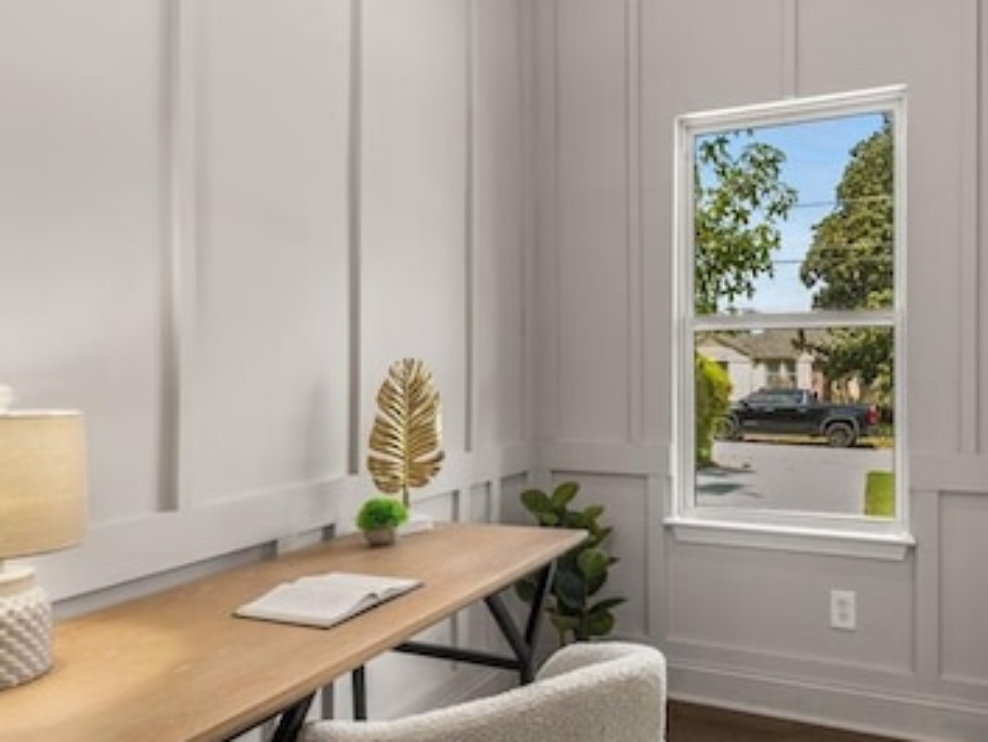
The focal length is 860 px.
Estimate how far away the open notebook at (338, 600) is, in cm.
154.9
